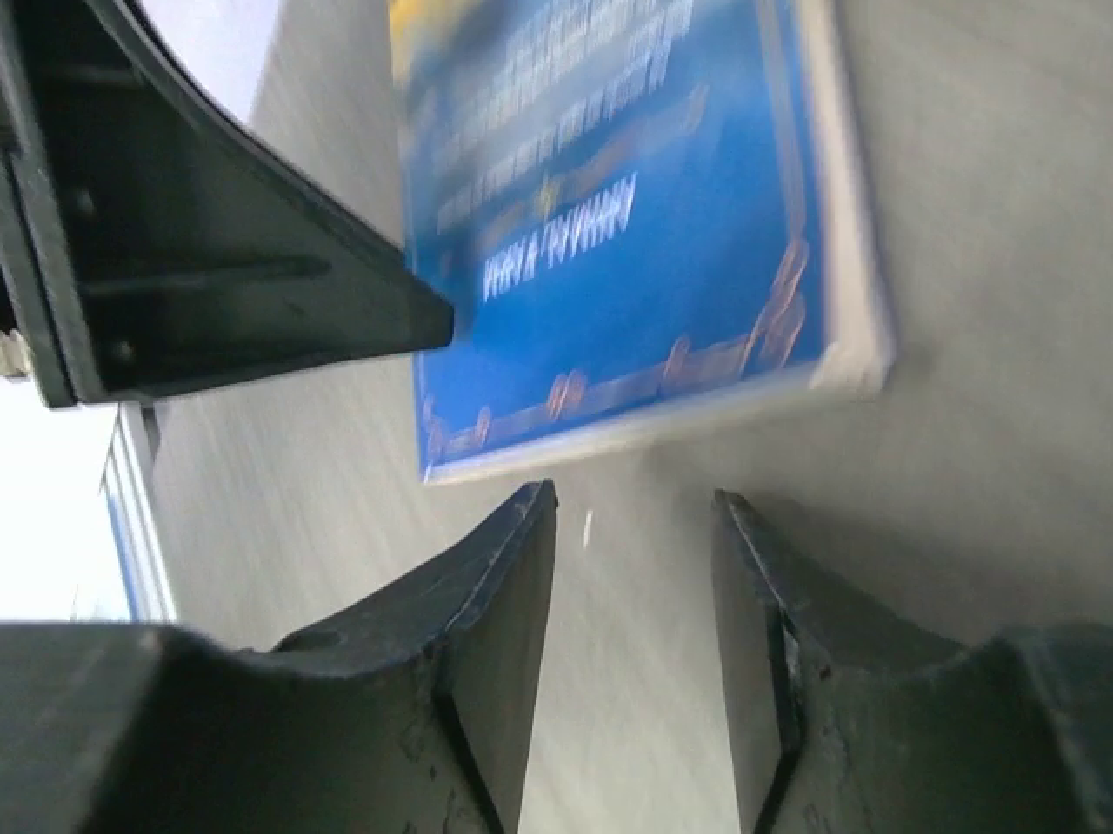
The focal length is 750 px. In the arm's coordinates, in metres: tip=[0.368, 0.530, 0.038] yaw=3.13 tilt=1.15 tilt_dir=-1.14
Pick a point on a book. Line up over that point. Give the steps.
Book: pixel (633, 228)
Spot straight below the gripper: (679, 503)
Gap right in the picture ≈ 0.000 m
Gap up in the picture ≈ 0.057 m
Picture right, in the arm's axes = (cos(yaw), sin(yaw)) = (cos(3.13), sin(3.13)) = (-1.000, 0.012)
Picture up, in the arm's axes = (-sin(yaw), cos(yaw)) = (-0.012, -1.000)
Move = gap right × picture right + gap up × picture up = 0.000 × (-1.000, 0.012) + 0.057 × (-0.012, -1.000) = (-0.001, -0.057) m
Target = tip + move = (0.368, 0.530) + (-0.001, -0.057) = (0.367, 0.473) m
Distance to move = √((-0.001)² + (-0.057)²) = 0.057 m
Lined up to begin with (within 0.02 m)? 0.057 ≥ 0.02, so no
